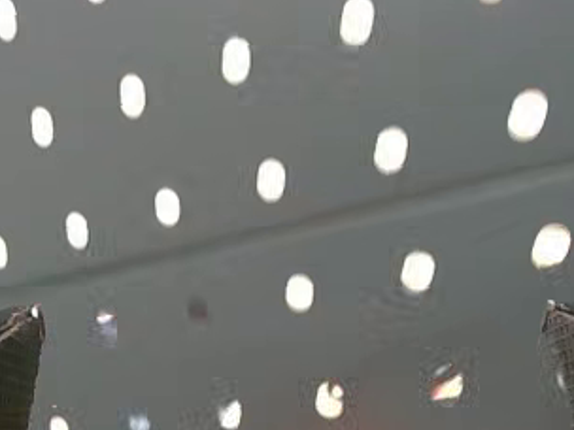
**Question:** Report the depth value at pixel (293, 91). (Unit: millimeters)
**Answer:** 144 mm, roughly.

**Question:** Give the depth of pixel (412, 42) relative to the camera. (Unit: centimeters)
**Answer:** Depth: 13.6 cm.

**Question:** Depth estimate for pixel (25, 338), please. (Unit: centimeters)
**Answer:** Roughly 8.9 cm.

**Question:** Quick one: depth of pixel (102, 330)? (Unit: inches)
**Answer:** 6.6 in from the camera.

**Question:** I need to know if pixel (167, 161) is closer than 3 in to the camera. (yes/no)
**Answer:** No

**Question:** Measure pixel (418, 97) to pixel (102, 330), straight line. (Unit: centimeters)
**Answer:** My estimate is 8.8 cm.

